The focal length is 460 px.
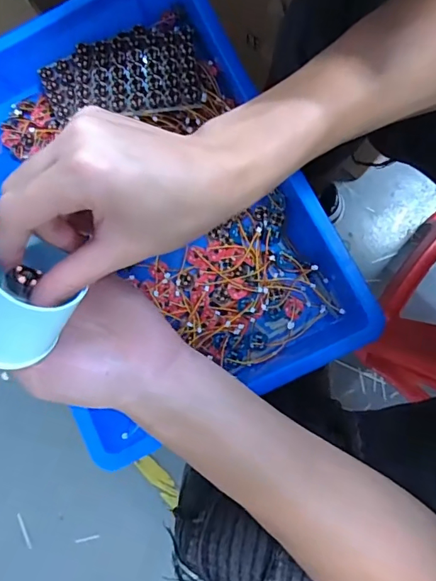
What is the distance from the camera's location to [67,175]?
7.44 inches

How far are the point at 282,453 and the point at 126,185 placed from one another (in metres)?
0.190

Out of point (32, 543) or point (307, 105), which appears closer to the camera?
point (307, 105)

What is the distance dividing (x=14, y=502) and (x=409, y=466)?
0.952m

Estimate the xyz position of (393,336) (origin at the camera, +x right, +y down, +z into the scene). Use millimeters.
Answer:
(294, 73, 790)

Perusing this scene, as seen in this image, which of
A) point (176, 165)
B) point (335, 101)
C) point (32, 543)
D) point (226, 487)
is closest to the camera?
point (176, 165)

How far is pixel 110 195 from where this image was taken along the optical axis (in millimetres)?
198

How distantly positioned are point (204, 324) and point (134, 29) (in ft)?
1.106

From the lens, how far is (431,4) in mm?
234

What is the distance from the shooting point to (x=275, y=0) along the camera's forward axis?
540 millimetres

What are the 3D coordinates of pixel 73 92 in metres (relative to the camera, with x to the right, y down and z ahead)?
(-0.157, -0.215, 0.473)

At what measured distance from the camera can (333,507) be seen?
11.29 inches

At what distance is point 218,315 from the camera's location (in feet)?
1.602

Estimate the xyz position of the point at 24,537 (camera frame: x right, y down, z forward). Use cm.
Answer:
(-40.1, 50.6, 102.9)

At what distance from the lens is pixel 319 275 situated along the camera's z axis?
1.621 feet

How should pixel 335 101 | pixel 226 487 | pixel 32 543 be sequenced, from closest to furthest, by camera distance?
pixel 335 101 → pixel 226 487 → pixel 32 543

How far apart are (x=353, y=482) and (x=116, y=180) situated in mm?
233

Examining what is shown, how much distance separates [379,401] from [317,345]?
0.527 metres

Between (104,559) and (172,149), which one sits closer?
(172,149)

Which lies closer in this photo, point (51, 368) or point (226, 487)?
point (51, 368)

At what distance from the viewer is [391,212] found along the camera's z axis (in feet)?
3.061

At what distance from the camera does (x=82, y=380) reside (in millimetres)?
256
